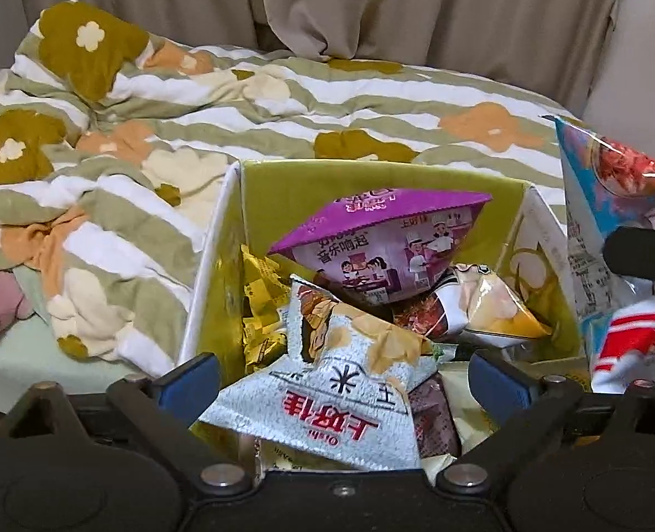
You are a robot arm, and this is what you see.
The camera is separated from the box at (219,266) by 24.0cm.
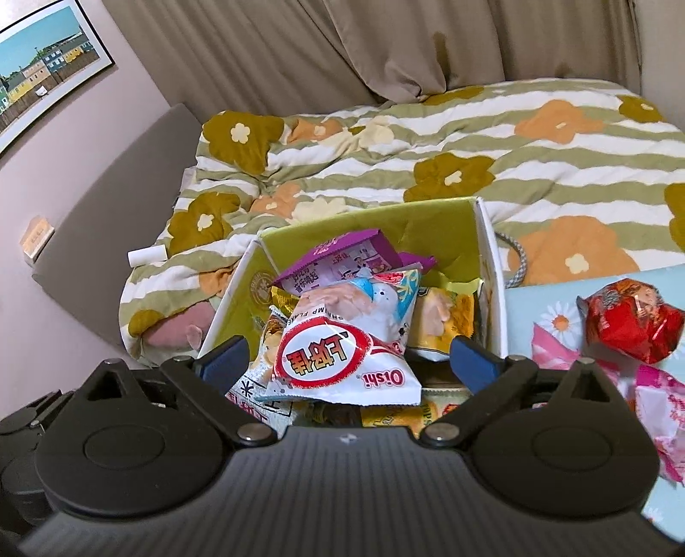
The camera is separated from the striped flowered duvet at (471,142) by 80.0cm.
